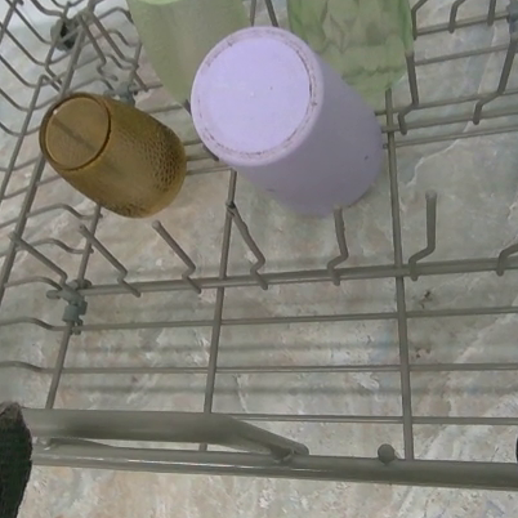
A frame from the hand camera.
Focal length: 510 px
Were the wrist camera rolled upside down about its lens axis, would the amber cup at pixel x=110, y=153 show up to the right or left of the brighter green cup at pixel x=351, y=0?
(A) left (B) right
Answer:
B
Which way, left or right, is the correct direction to pan the camera to centre the brighter green cup at pixel x=351, y=0?
(A) right (B) left
Answer:
A
If a scanner moves across this frame right to left, which of the amber cup at pixel x=110, y=153 or the lilac cup at pixel x=284, y=115 gets scanned earlier?
(A) the amber cup (B) the lilac cup
Answer:
B
